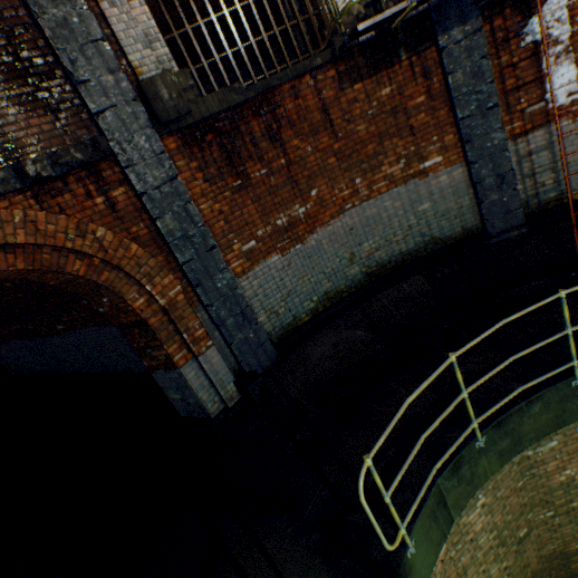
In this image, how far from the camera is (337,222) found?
6.79 metres

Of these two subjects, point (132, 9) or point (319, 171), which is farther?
point (319, 171)

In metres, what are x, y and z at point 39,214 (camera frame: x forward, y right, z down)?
(4.30, -3.04, -0.91)

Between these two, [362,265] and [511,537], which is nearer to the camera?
[511,537]

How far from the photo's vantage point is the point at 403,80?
6.16 metres

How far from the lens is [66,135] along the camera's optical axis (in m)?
4.64

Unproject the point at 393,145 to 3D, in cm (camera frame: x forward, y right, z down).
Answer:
(654, 191, -264)

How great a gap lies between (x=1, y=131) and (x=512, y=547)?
898 centimetres

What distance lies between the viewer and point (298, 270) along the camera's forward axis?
265 inches

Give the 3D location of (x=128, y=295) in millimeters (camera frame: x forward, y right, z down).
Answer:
(5157, -2329, 83)

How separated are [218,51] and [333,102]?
10616mm

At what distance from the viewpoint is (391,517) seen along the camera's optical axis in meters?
3.82

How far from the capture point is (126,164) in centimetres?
492

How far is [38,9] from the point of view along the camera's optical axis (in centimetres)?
425

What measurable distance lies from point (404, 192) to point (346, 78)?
227 centimetres

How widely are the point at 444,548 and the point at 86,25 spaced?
27.0 ft

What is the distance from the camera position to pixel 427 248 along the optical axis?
23.9 ft

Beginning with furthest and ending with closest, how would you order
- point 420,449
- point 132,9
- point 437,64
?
point 437,64
point 132,9
point 420,449

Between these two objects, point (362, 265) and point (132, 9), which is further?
point (362, 265)

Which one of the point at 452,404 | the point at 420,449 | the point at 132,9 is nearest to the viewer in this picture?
the point at 452,404

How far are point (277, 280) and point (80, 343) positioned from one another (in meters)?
5.44

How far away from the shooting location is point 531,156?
649 cm

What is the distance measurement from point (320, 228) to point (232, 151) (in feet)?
6.84
